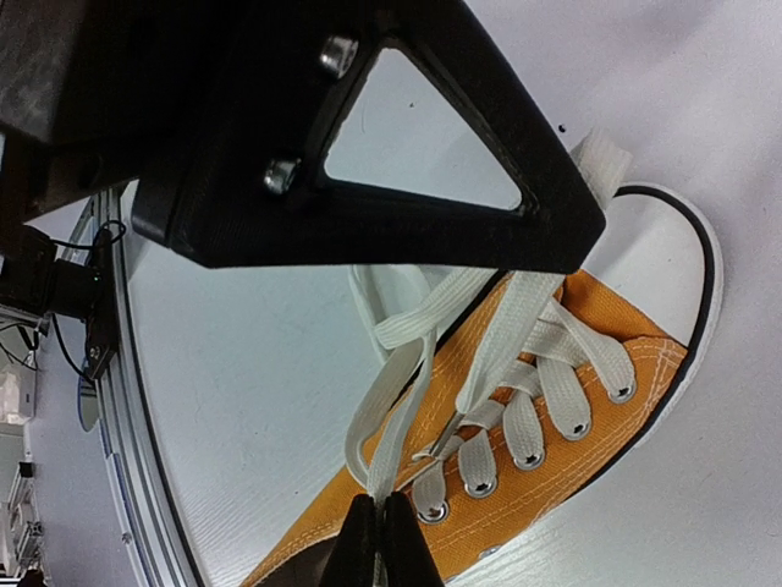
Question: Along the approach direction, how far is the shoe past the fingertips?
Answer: approx. 32 mm

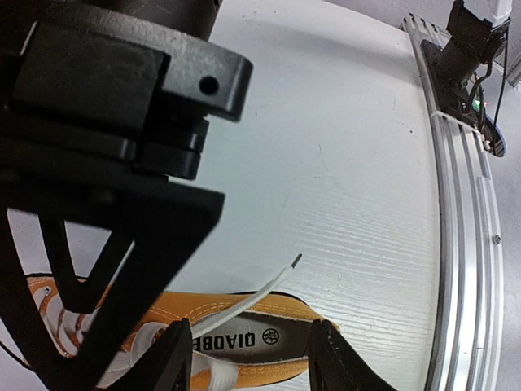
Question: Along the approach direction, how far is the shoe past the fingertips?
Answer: approx. 49 mm

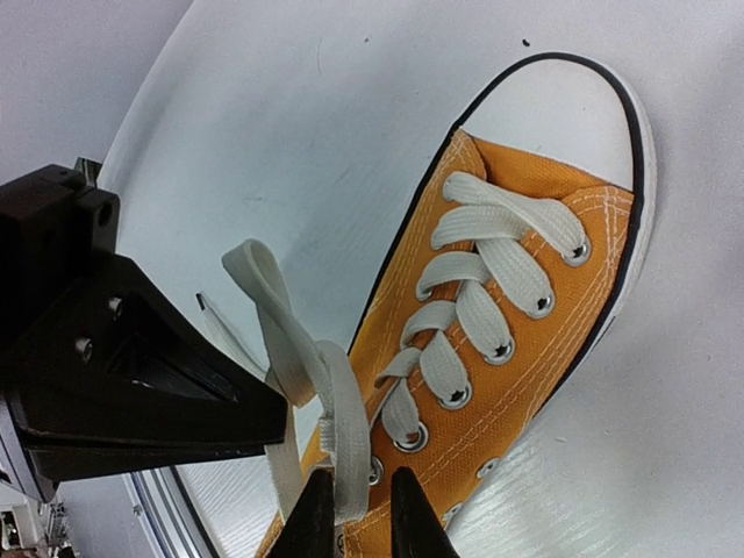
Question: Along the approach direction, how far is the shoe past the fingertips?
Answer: approx. 31 mm

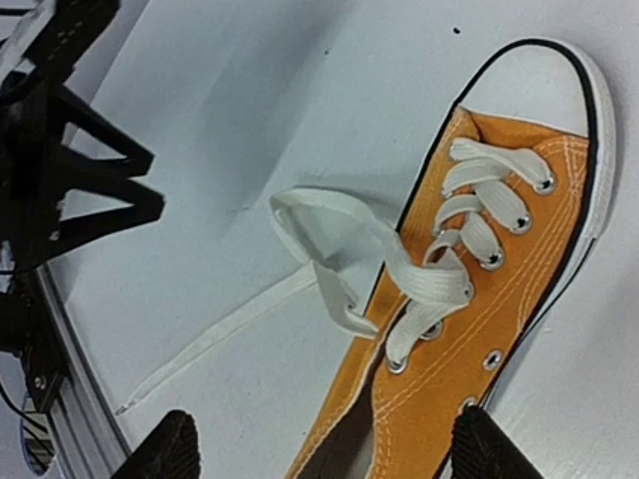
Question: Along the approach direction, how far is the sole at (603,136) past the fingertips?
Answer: approx. 108 mm

